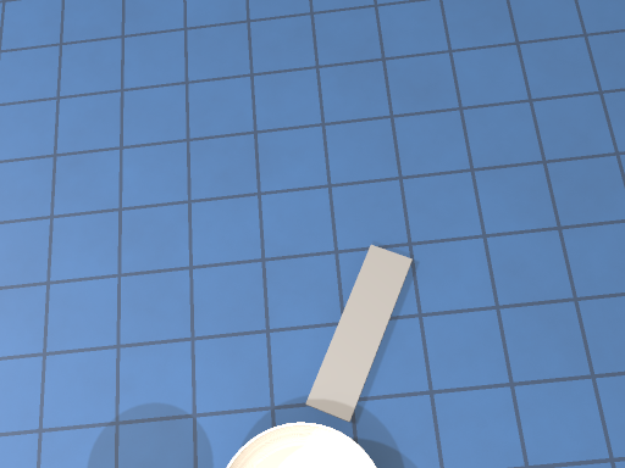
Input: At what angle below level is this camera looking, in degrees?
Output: 68°
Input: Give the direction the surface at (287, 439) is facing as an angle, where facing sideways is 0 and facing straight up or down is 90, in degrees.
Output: 41°
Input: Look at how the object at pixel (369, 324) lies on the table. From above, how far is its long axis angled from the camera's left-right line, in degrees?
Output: 67°
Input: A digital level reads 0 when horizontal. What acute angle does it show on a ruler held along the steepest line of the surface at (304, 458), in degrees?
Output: 0°
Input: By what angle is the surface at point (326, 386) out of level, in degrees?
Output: 0°
